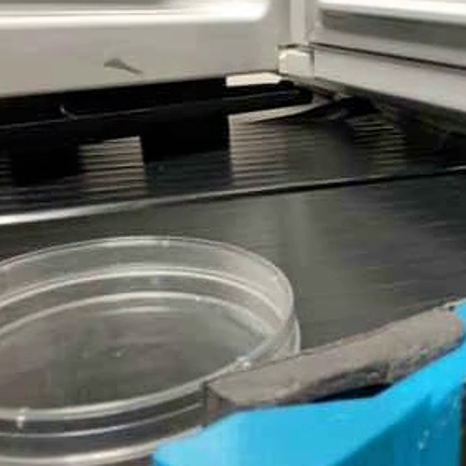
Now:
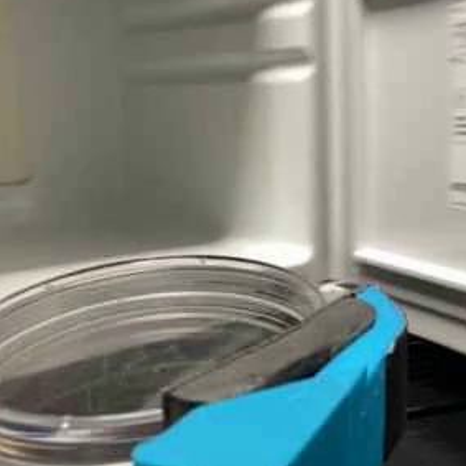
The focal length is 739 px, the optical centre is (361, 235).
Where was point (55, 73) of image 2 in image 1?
out of view
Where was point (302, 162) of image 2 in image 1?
out of view
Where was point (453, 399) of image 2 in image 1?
[429, 166]
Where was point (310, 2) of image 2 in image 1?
out of view
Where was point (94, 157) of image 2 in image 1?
out of view
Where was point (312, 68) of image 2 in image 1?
out of view
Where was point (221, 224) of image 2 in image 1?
out of view
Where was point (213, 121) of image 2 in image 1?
out of view
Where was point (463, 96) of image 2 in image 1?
out of view
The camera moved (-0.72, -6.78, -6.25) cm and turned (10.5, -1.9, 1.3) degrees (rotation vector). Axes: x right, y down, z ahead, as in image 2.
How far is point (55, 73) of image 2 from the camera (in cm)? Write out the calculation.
Match in image 1: out of view, so can't triangulate
Estimated depth ≈ 65.9 cm
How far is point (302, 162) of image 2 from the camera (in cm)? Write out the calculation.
Match in image 1: out of view, so can't triangulate
Estimated depth ≈ 52.6 cm
